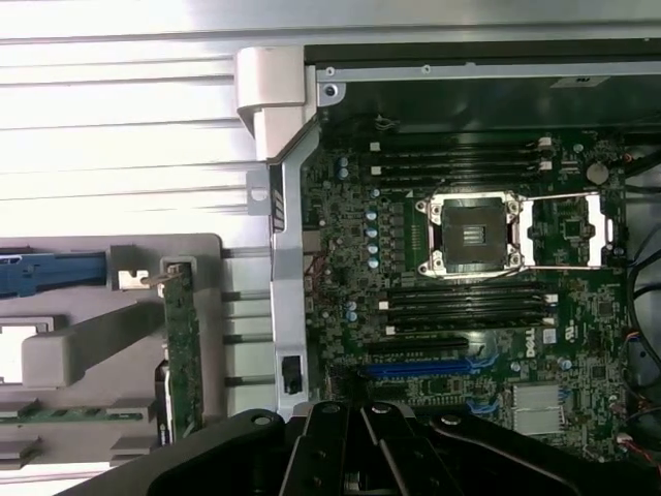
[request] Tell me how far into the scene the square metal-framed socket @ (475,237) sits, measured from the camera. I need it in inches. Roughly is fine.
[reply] 14 inches.
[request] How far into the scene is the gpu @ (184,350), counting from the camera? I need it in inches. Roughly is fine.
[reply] 12 inches.
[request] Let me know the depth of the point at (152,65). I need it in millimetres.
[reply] 361 millimetres.
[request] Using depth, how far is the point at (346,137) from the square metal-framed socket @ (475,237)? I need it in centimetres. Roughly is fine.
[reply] 14 centimetres.
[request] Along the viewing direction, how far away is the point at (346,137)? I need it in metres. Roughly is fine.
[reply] 0.35 metres.
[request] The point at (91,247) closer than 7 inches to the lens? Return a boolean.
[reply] False
